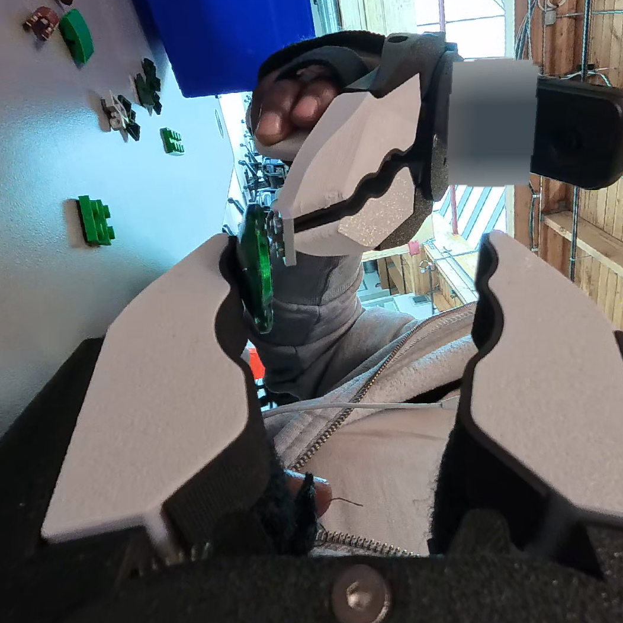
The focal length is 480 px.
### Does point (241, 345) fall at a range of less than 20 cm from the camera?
yes

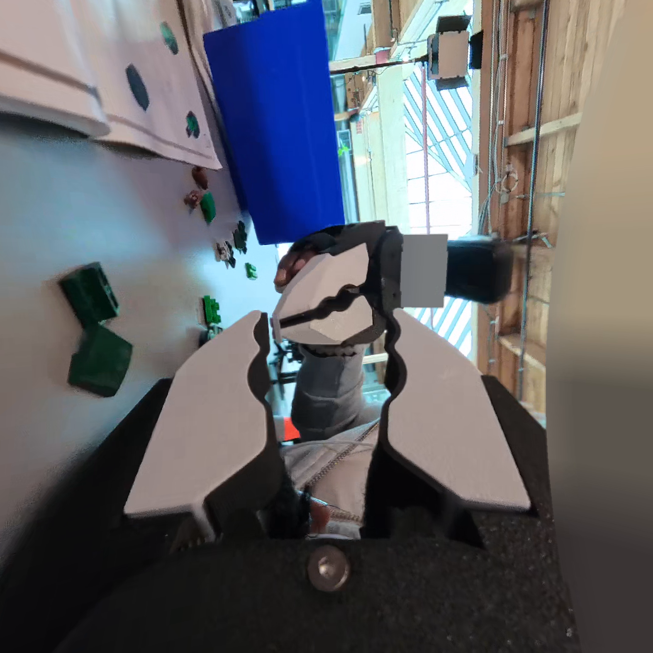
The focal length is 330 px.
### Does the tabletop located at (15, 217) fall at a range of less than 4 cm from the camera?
no

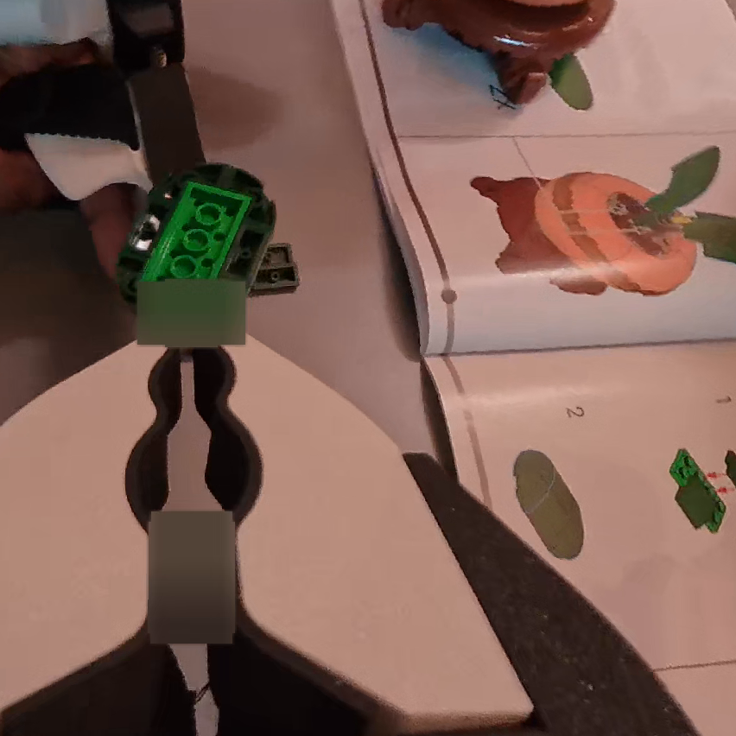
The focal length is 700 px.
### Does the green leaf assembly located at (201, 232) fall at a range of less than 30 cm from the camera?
yes

